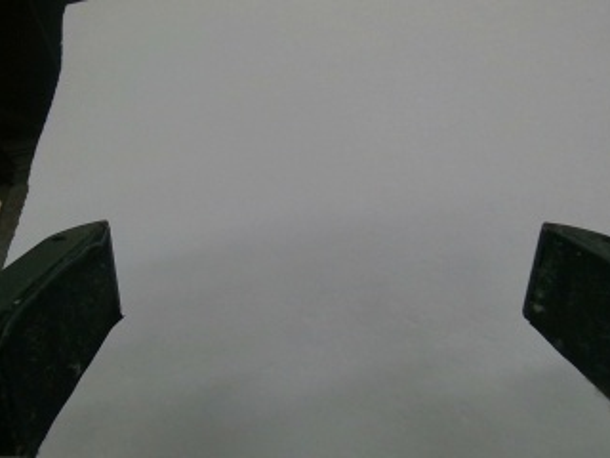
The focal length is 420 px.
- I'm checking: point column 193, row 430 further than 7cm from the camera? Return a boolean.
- true
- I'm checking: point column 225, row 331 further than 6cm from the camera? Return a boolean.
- true
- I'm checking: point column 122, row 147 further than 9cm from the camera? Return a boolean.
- true
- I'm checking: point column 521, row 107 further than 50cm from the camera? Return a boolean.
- false
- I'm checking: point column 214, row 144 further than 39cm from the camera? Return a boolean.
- false
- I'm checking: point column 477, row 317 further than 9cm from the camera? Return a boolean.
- true
